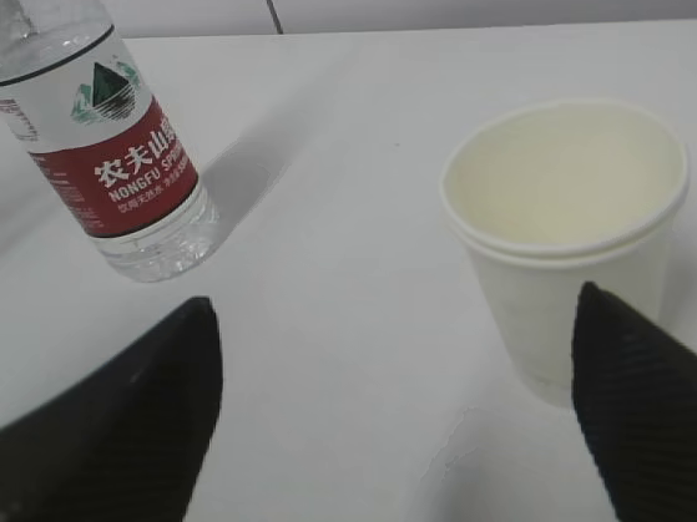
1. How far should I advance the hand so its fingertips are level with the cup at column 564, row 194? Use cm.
about 10.6 cm
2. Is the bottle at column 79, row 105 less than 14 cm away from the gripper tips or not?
no
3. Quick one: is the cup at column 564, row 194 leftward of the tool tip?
no
